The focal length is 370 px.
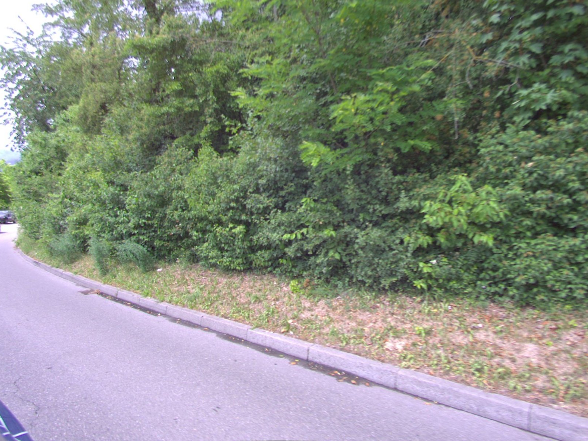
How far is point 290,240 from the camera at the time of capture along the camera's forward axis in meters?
5.24

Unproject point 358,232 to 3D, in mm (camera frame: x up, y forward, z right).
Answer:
(-145, 4626, 808)

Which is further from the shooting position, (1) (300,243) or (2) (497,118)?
(1) (300,243)

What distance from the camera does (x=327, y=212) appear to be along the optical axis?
201 inches

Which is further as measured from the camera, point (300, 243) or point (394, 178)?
point (300, 243)

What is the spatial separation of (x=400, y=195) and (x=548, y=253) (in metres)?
1.58

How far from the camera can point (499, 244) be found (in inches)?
150

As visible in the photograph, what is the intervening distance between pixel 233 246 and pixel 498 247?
4.22m

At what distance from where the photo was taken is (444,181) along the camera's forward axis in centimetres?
456

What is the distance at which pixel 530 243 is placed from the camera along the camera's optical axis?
3733mm

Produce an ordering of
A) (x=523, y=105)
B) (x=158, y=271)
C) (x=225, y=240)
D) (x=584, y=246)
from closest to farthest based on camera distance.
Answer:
1. (x=584, y=246)
2. (x=523, y=105)
3. (x=225, y=240)
4. (x=158, y=271)

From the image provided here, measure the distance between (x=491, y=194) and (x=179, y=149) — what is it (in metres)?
5.43

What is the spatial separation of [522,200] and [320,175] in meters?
2.55

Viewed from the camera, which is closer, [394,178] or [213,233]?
[394,178]

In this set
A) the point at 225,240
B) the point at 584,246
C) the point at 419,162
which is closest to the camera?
the point at 584,246

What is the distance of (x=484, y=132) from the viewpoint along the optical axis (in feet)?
14.2

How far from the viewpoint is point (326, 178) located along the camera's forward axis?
190 inches

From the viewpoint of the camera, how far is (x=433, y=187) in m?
4.07

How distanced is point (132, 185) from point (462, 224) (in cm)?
625

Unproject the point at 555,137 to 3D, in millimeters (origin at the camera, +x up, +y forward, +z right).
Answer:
(771, 3605, 2503)

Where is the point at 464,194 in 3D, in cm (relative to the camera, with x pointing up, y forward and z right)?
(27, 409, 187)

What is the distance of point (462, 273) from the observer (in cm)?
410

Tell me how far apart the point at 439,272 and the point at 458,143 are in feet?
5.43
